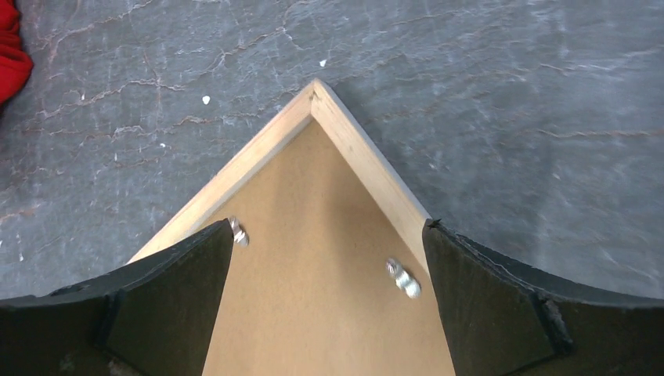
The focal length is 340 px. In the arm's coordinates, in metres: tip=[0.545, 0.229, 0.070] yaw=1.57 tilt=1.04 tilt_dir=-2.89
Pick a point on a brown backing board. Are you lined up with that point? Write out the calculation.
Brown backing board: pixel (316, 317)
Spot straight below the gripper: (362, 226)
Gap right in the picture: about -0.031 m
Gap up in the picture: about -0.056 m
Picture right, in the arm's axes = (cos(yaw), sin(yaw)) = (cos(1.57), sin(1.57)) = (0.001, 1.000)
Picture up, in the arm's axes = (-sin(yaw), cos(yaw)) = (-1.000, 0.001)
Move = gap right * picture right + gap up * picture up = -0.031 * (0.001, 1.000) + (-0.056) * (-1.000, 0.001) = (0.056, -0.031) m
New position = tip + move = (0.545, 0.229) + (0.056, -0.031) = (0.601, 0.198) m
Length of the move = sqrt(0.056^2 + (-0.031)^2) = 0.064 m
Lined up (within 0.02 m)? 0.064 >= 0.02, so no
